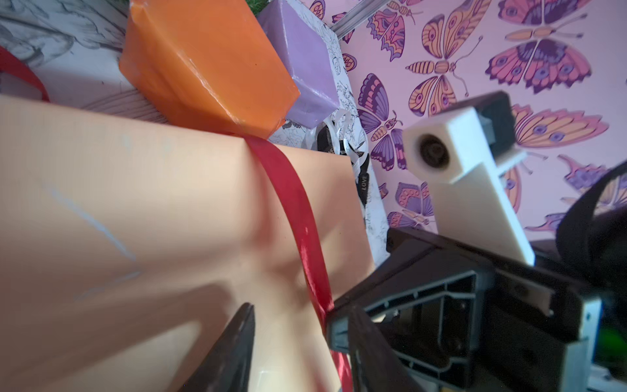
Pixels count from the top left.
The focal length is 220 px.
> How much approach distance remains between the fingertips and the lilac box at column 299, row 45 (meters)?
0.326 meters
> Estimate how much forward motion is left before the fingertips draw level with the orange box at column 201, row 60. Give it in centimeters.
15.3 centimeters
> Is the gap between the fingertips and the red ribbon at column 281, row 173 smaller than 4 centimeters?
no
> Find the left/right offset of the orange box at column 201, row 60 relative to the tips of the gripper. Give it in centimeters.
8.7 centimeters left
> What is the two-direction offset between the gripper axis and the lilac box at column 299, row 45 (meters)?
0.005 meters left / 0.123 meters up
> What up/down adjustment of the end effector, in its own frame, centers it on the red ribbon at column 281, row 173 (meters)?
0.040 meters up
